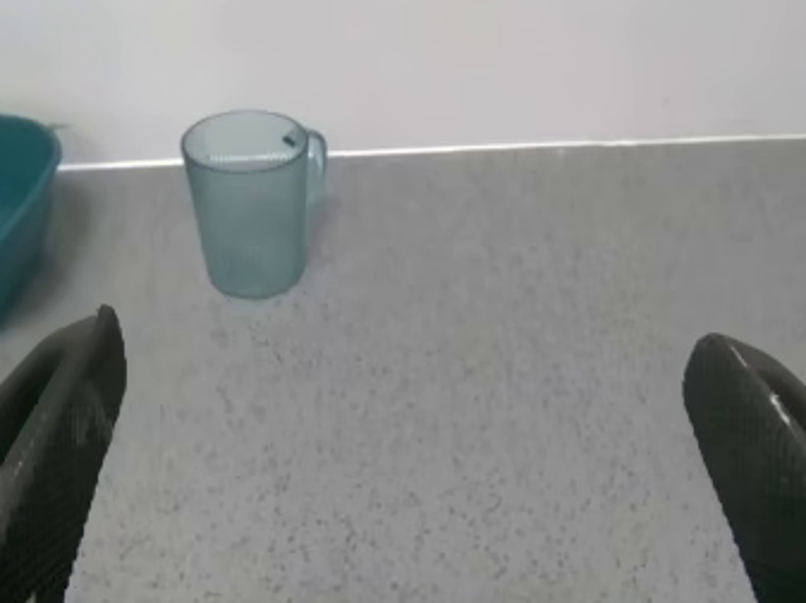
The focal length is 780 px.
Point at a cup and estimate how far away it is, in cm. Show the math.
Location: (247, 202)
Edges: (246, 110), (283, 293)
Apparent span = √((283 − 246)² + (293 − 110)²) = 187 px
Actual span ≈ 13.0 cm
Distance from the camera = focal length × actual span / apparent span = 780 × 13.0 / 187 = 54.2 cm
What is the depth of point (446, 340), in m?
0.532
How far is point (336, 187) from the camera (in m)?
0.669
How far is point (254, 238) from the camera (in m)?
0.520
